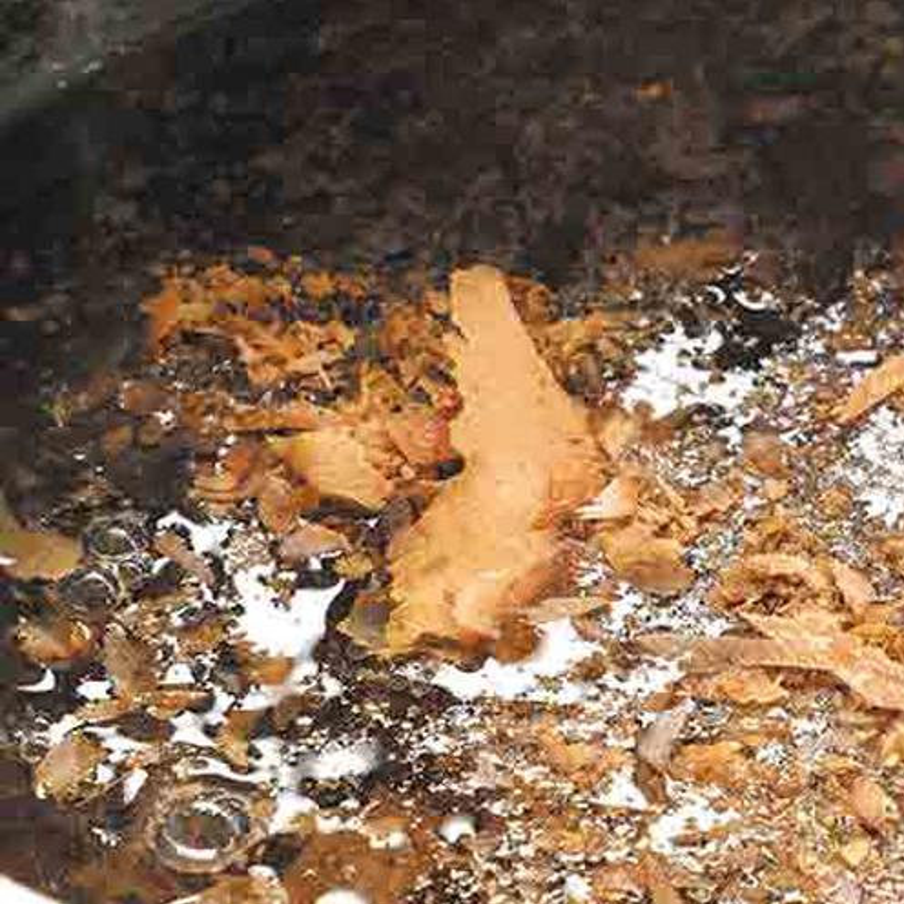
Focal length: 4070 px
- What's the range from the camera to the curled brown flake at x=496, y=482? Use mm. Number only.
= 445
